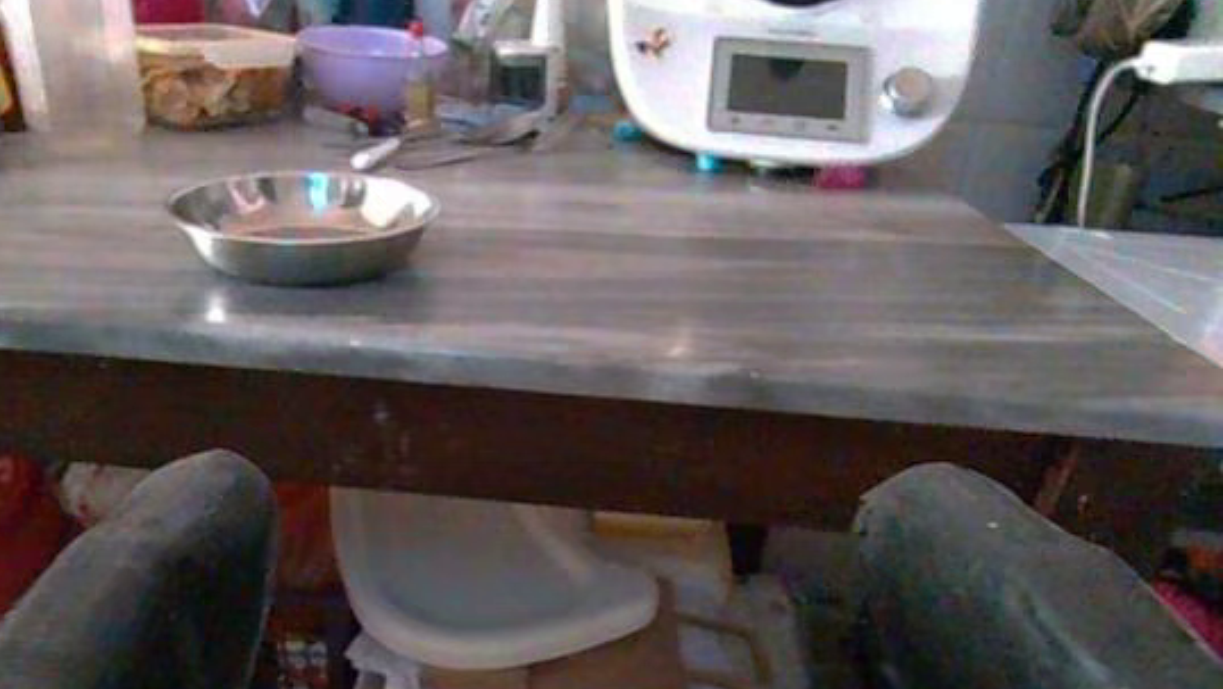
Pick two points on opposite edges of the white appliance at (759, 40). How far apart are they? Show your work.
Actual size ~ 28.5 cm
Endpoints: (608, 40), (976, 40)
Apparent size = 976 - 608 = 368 px
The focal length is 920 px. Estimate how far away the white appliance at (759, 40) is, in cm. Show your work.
Distance from the camera = focal length * actual size / apparent size = 920 * 28.5 / 368 = 71.2 cm
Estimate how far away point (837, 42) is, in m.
0.722
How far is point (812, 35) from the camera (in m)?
0.726
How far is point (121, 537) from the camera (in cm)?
7.4
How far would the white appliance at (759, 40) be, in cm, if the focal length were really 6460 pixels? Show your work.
Distance from the camera = focal length * actual size / apparent size = 6460 * 28.5 / 368 = 500.3 cm
